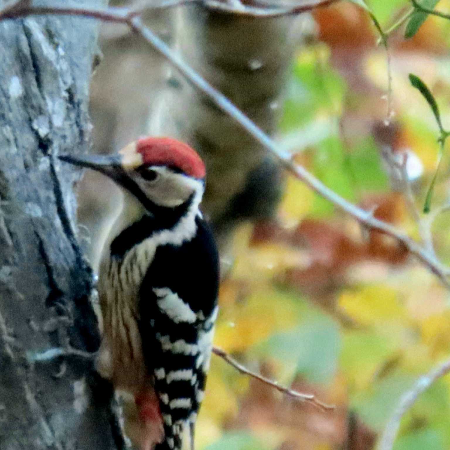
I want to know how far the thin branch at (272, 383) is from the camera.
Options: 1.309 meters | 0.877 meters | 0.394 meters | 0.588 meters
0.588 meters
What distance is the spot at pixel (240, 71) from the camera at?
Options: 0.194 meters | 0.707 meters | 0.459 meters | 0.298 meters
0.707 meters
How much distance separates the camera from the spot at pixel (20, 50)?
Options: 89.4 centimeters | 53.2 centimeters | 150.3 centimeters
53.2 centimeters
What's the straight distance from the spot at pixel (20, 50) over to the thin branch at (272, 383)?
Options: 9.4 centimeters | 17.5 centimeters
17.5 centimeters
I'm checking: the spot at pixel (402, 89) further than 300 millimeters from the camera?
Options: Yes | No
Yes
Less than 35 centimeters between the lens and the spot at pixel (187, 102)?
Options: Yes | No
No
